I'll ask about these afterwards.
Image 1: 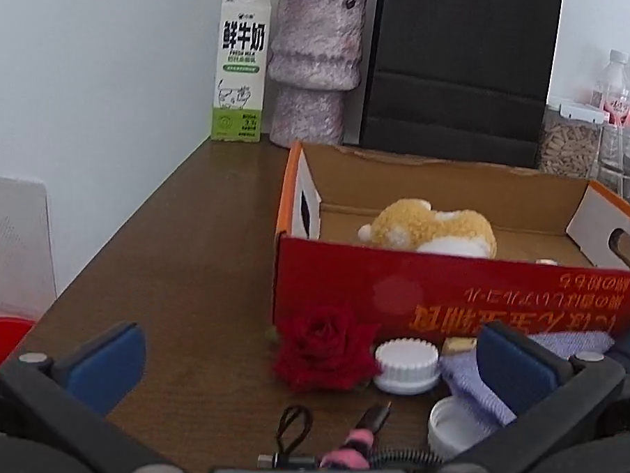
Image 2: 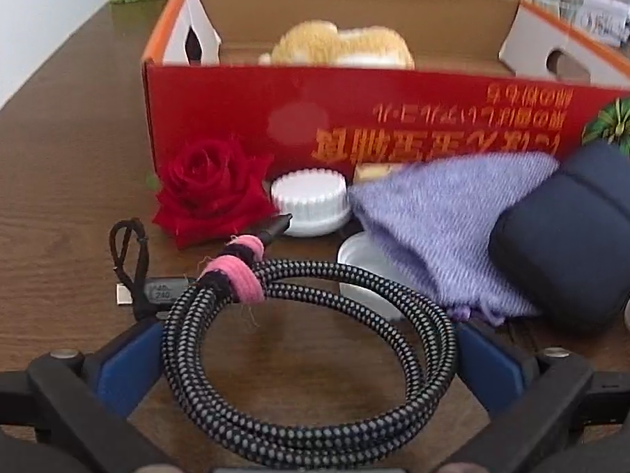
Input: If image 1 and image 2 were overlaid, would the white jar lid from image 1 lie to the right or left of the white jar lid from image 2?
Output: right
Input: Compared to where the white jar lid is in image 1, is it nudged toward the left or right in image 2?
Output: left
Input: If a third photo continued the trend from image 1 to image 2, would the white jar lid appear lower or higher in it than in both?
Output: higher
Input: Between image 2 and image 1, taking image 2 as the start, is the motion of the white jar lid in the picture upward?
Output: no
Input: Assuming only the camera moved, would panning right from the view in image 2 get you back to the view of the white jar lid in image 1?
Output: no
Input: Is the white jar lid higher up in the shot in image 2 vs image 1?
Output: yes
